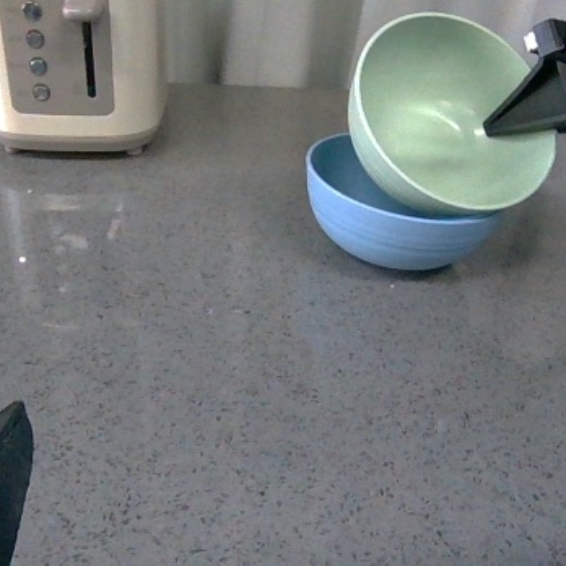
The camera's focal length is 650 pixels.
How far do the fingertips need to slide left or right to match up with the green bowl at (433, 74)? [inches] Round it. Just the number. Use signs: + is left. -5
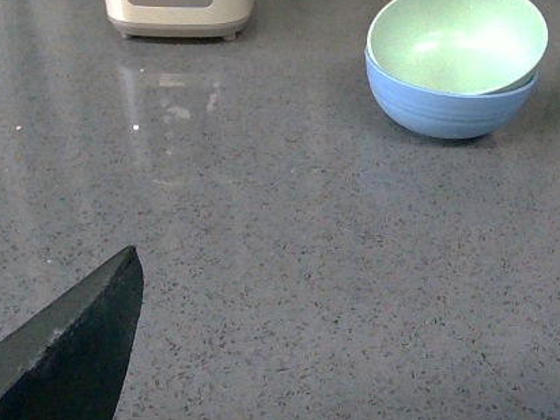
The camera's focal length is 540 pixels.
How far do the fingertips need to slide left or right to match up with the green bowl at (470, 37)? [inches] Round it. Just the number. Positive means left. -5
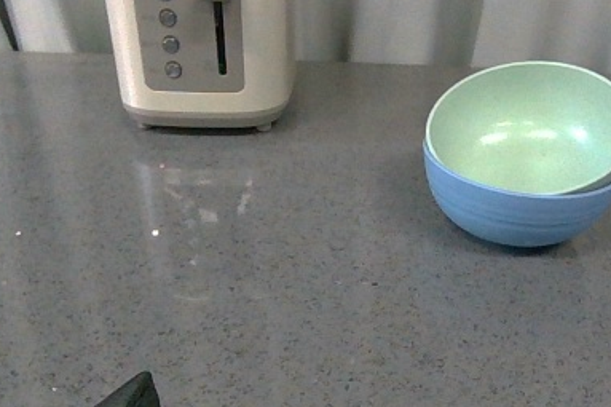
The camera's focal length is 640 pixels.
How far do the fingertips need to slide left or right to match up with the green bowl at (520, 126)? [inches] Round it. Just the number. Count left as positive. -4
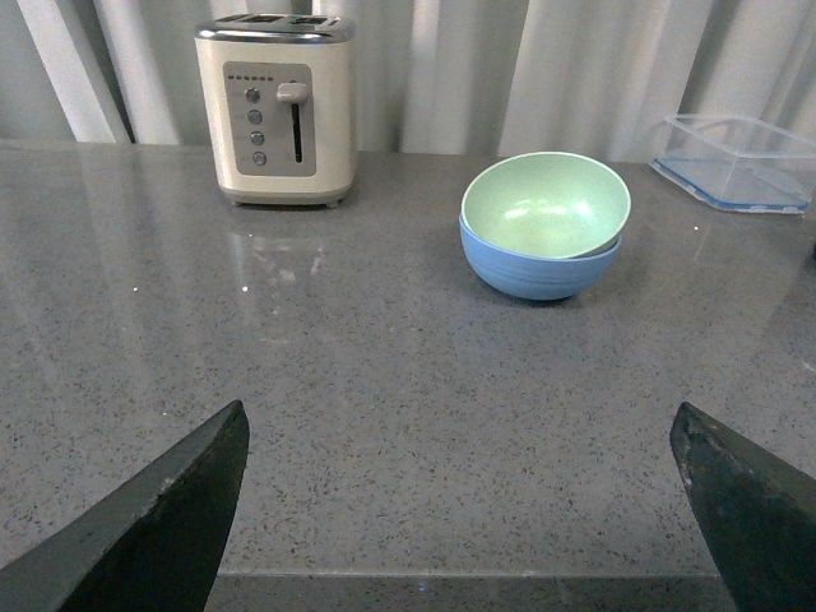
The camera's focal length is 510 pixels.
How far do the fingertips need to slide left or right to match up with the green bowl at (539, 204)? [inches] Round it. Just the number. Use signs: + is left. -4
